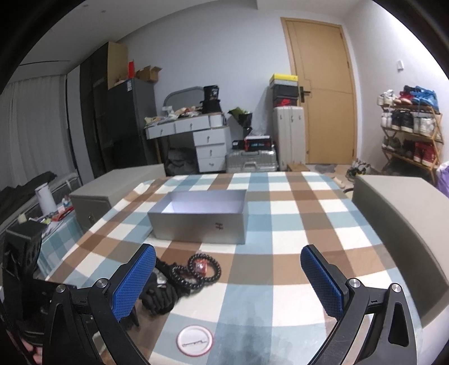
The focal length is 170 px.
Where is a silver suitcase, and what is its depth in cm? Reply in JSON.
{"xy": [239, 161], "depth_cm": 153.8}
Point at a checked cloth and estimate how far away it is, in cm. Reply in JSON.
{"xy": [264, 313], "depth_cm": 16.7}
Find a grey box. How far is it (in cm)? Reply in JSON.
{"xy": [209, 216], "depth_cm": 27.7}
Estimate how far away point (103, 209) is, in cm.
49.5
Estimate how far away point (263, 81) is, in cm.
174.9
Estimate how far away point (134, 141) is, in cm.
182.9
